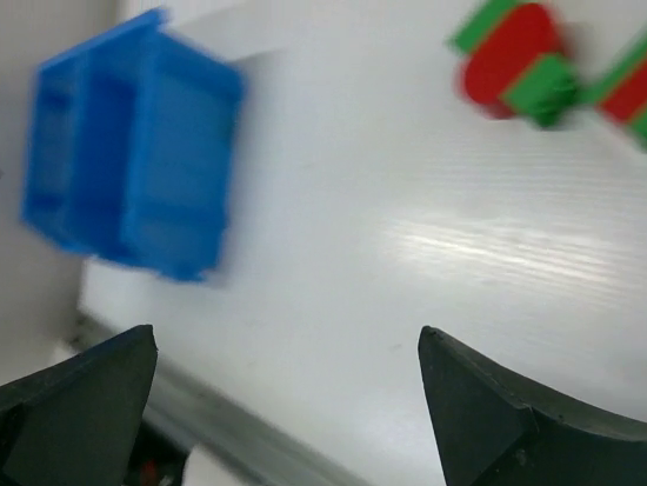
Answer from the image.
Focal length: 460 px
Measured from the fingertips, the green brick at column 545, row 91 is 21.6 cm away.
